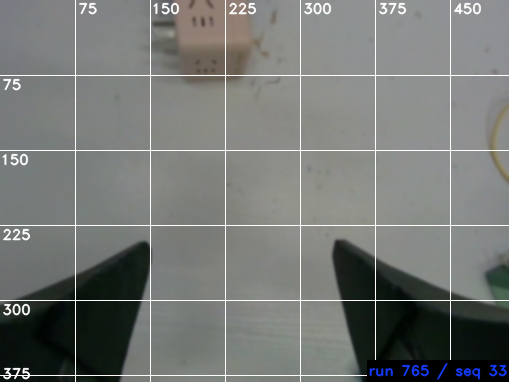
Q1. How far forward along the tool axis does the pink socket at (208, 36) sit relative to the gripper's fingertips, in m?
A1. That'd be 0.16 m.

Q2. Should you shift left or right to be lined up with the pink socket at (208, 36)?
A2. Going by the photo, left.

